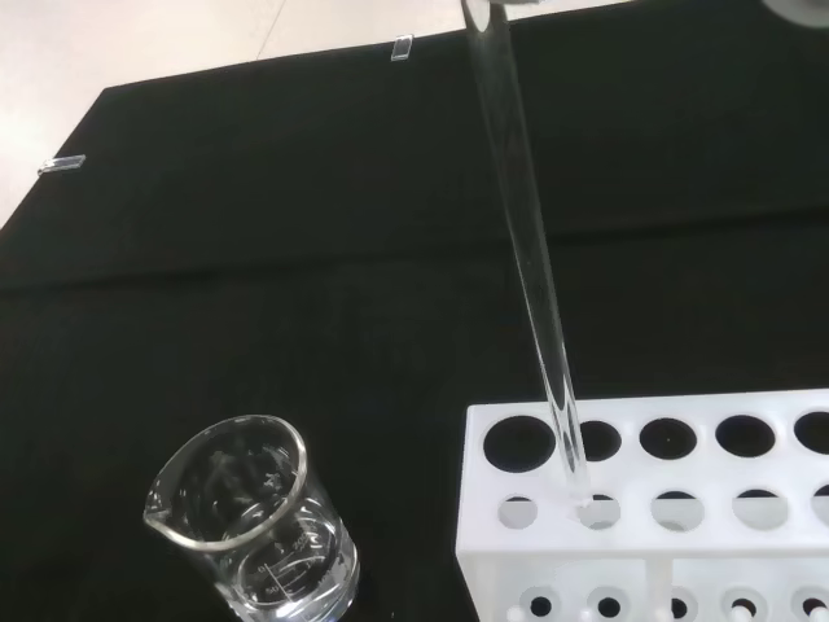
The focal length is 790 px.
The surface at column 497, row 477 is 8.5 cm above the table.
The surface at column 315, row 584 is 3.6 cm above the table.
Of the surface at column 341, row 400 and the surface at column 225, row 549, the surface at column 341, row 400 is lower.
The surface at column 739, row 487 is 8.3 cm above the table.
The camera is 35.9 cm above the table.
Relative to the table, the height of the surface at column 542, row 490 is 8.6 cm.
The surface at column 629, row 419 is 8.4 cm above the table.
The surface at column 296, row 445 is 9.6 cm above the table.
